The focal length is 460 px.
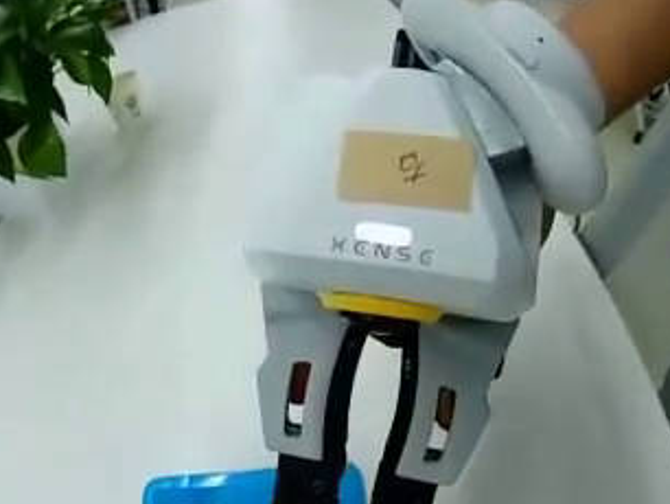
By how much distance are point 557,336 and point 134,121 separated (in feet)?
2.175

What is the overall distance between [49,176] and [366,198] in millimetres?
505

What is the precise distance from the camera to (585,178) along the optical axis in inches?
3.21

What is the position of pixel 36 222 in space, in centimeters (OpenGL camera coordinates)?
(-39.7, 5.6, -52.7)

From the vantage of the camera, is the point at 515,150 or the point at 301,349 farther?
the point at 301,349

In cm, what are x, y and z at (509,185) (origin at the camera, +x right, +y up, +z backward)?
(3.8, 1.6, -9.8)

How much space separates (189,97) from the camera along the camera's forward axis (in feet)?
2.358

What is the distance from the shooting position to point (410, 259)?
82mm

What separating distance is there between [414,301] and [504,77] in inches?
1.89

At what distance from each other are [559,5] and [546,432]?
446.9 cm

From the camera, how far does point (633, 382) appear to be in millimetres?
277

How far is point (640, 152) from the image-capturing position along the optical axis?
324mm

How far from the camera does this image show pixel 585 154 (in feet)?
0.261

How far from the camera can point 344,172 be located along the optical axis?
0.087m

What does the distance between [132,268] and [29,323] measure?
0.126 metres

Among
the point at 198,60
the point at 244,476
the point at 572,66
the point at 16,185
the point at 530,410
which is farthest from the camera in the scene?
the point at 198,60

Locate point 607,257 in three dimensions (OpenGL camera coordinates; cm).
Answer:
(24.9, 0.4, -37.3)

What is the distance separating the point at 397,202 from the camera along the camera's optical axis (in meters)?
0.084

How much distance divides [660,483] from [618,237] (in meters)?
0.217

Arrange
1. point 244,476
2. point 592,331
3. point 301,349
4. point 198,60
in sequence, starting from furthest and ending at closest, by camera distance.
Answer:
point 198,60 → point 592,331 → point 244,476 → point 301,349

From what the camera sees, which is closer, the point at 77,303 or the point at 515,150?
the point at 515,150

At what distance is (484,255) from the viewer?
80 millimetres

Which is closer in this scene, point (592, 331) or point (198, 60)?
point (592, 331)
